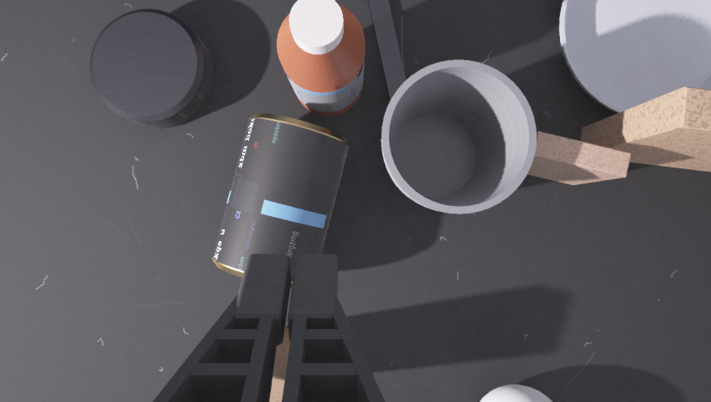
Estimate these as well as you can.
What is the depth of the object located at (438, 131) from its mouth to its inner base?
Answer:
Around 9.6 centimetres
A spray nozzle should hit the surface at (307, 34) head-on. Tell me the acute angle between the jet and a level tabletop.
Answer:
Around 90°
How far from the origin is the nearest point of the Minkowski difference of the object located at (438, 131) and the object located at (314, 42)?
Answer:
Around 2.9 centimetres
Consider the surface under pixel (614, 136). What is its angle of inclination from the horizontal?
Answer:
Around 90°
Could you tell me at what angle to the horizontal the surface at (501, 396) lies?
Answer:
Around 79°
